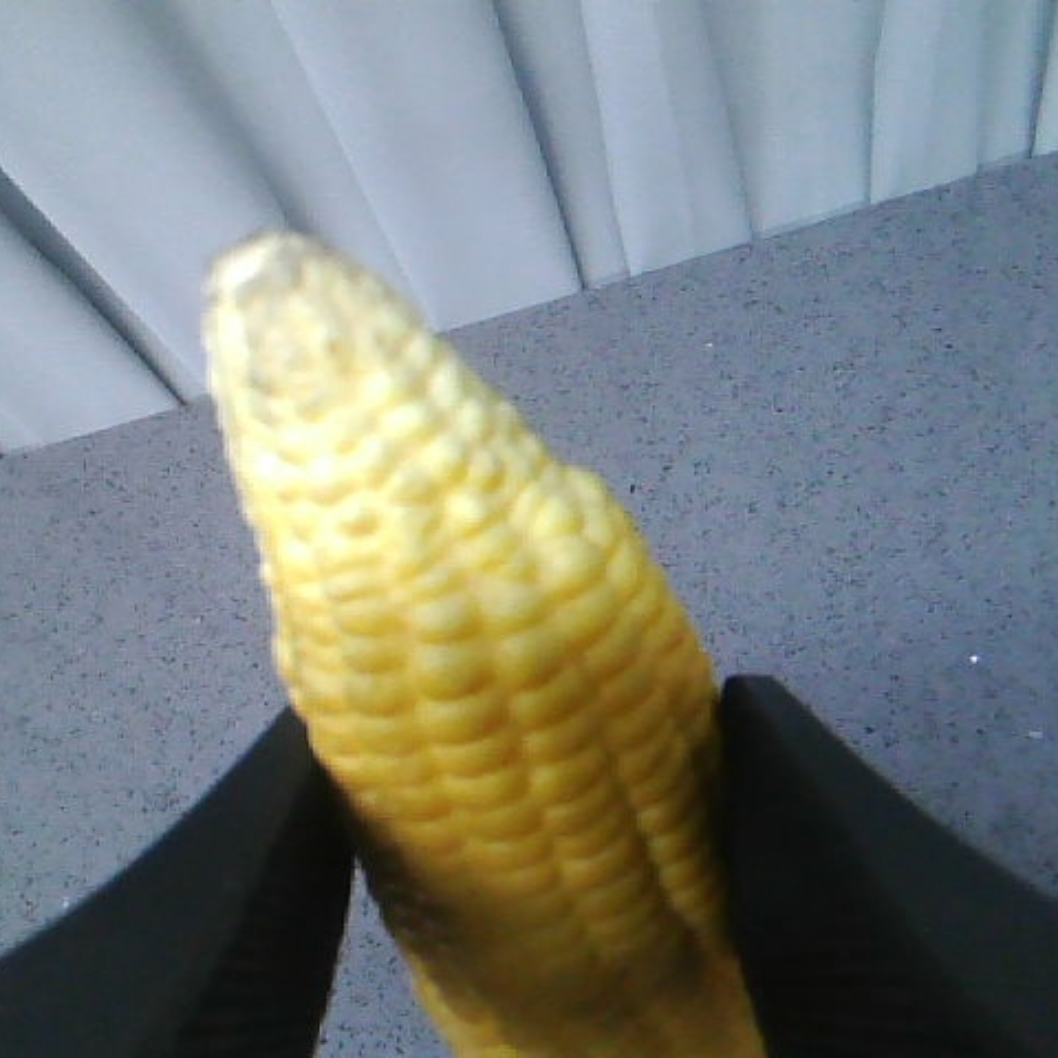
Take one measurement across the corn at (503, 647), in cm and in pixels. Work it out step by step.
Physical size: about 3.6 cm
Edges: (309, 730), (664, 580)
Apparent size = sqrt((664 - 309)^2 + (730 - 580)^2) = 385 px
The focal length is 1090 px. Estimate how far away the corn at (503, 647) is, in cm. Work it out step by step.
Depth = focal length * physical size / apparent size = 1090 * 3.6 / 385 = 10.2 cm
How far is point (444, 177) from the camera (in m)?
0.530
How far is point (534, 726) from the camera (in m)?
0.095
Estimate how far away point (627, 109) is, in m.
0.504
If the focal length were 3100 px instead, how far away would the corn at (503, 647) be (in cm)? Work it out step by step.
Depth = focal length * physical size / apparent size = 3100 * 3.6 / 385 = 29.0 cm
